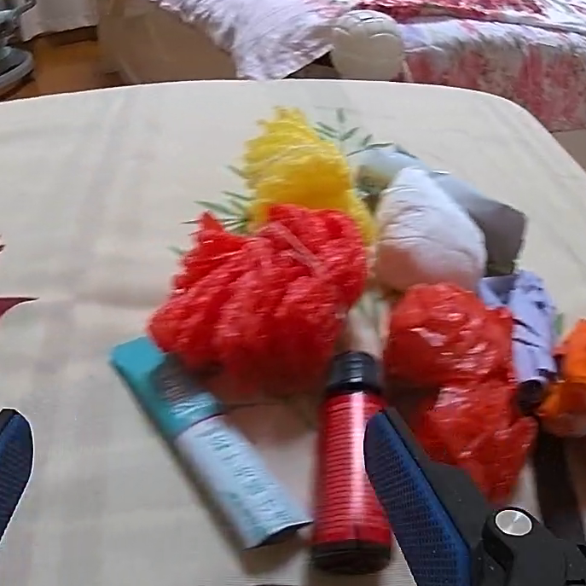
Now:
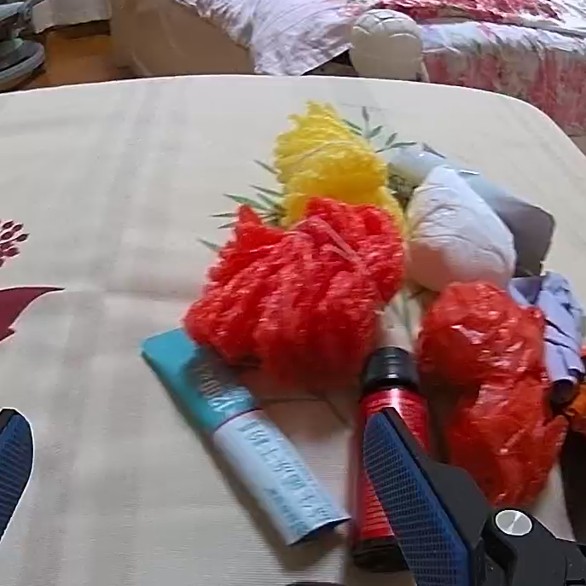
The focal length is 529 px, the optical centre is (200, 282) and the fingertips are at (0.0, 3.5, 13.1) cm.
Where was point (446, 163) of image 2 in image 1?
[416, 164]
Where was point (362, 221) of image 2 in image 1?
[324, 225]
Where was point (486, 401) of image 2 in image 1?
[446, 404]
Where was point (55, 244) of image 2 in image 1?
[30, 255]
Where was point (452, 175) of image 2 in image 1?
[420, 176]
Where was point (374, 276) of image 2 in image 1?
[336, 280]
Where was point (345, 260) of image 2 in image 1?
[304, 265]
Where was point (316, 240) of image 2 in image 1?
[275, 246]
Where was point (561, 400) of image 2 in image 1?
[532, 400]
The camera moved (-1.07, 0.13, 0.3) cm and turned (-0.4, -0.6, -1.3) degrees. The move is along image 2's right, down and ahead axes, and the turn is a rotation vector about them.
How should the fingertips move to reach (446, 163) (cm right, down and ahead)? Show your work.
Match in image 1: (416, 164)
Lens distortion: too large to triangulate
Depth by eye ≈ 23.7 cm
Right of the camera ≈ 12.2 cm
Down from the camera ≈ -5.9 cm
From the fingertips = (right, down, depth) - fingertips = (12.2, -5.9, 23.7) - (0.0, 3.5, 13.1) = (12.2, -9.4, 10.6) cm
Between the fingers? no
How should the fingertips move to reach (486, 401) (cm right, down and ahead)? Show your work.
Match in image 1: (446, 404)
Lens distortion: too large to triangulate
Depth by eye ≈ 12.9 cm
Right of the camera ≈ 8.0 cm
Down from the camera ≈ 3.3 cm
From the fingertips = (right, down, depth) - fingertips = (8.0, 3.3, 12.9) - (0.0, 3.5, 13.1) = (8.0, -0.2, -0.2) cm
Between the fingers? no
